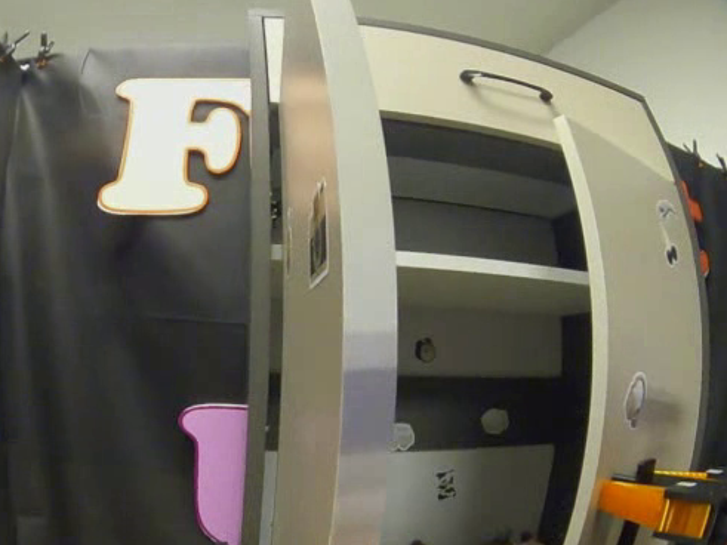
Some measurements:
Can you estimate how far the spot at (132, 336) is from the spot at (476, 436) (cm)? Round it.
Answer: 55 centimeters.
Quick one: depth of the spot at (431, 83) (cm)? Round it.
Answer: 45 centimeters.
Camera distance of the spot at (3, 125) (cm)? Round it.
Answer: 59 centimeters.
